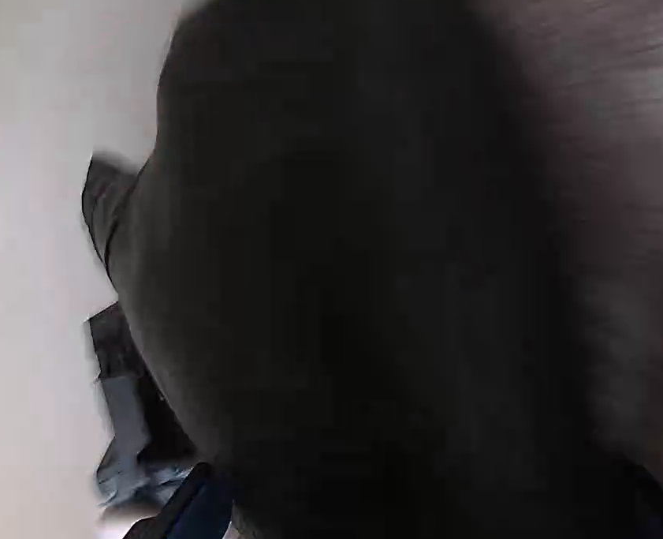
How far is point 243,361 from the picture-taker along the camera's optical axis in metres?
0.100

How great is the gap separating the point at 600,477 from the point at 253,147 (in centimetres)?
10.0

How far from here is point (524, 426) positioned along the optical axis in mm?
82

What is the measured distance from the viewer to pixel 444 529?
8.4 cm

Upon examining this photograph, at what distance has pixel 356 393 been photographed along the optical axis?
9.0 centimetres

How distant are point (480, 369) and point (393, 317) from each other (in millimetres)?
18

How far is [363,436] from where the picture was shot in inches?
3.53

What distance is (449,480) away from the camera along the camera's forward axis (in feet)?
0.276

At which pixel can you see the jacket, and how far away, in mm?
[358,301], 90 mm

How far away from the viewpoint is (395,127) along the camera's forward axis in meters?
0.088

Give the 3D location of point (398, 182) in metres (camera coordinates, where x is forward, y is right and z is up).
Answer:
(0.088, 0.012, 0.016)

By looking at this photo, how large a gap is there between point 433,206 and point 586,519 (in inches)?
2.79

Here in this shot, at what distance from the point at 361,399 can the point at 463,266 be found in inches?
1.25

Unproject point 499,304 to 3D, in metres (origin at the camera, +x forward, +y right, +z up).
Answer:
(0.083, 0.030, -0.006)

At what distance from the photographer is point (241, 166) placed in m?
0.099
